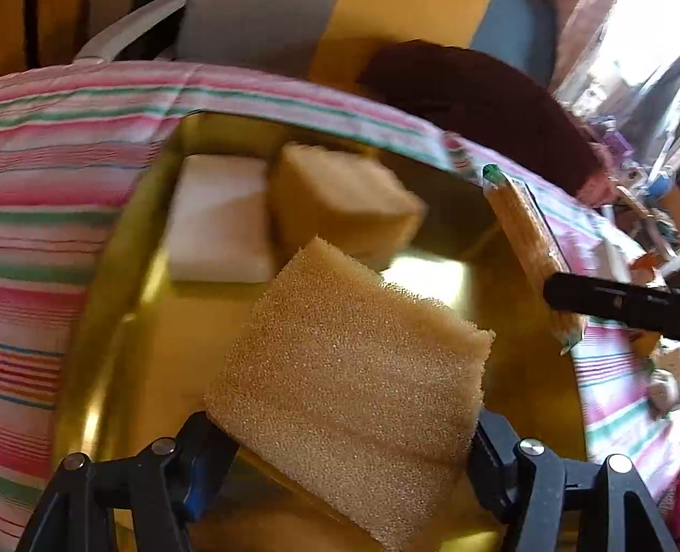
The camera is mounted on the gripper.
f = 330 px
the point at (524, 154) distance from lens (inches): 24.5
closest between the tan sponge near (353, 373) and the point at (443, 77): tan sponge near (353, 373)
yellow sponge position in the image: (342, 198)
